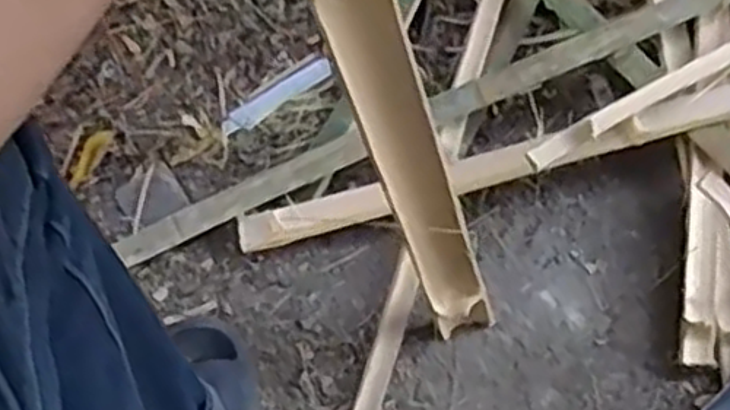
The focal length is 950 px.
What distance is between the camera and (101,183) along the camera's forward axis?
40.83 inches

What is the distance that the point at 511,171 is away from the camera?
36.40 inches

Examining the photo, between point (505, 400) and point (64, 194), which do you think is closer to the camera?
point (64, 194)

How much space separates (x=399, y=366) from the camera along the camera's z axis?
0.910 m

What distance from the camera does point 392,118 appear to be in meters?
0.696

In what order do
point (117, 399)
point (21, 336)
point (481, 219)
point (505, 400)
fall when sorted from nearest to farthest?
point (21, 336)
point (117, 399)
point (505, 400)
point (481, 219)

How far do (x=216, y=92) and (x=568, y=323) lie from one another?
45.2 centimetres

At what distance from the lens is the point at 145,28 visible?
1069mm

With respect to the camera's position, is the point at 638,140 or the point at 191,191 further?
the point at 191,191

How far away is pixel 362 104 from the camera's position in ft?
2.228

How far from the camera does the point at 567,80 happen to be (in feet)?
3.418

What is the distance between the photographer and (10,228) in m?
0.509

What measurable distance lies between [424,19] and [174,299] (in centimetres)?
40.3

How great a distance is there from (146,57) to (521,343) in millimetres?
510

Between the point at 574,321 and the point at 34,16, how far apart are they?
0.627 meters

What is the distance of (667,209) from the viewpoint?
37.77 inches

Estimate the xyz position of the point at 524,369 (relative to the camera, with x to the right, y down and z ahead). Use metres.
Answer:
(0.154, 0.158, 0.899)

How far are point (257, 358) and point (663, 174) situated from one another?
1.493ft

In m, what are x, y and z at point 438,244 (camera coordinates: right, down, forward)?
(0.063, 0.034, 0.799)

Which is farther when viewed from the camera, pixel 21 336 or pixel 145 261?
pixel 145 261

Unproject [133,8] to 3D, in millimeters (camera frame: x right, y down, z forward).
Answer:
(-247, -210, 1067)

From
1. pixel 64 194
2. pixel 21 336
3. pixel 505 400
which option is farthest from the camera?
pixel 505 400

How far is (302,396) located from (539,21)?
489 millimetres
